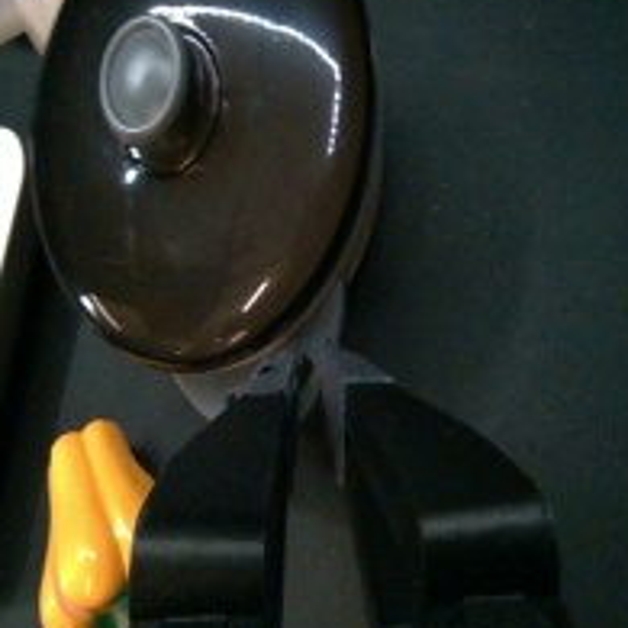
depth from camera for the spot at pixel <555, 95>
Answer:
Depth: 18.5 cm.
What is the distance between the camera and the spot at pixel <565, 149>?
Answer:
About 18.1 cm.
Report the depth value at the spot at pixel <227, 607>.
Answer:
The spot at pixel <227, 607> sits about 7.0 cm away.
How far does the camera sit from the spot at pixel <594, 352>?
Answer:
Approximately 16.9 cm.
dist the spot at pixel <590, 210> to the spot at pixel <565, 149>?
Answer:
roughly 1.9 cm
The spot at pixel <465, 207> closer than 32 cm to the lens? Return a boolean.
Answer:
True
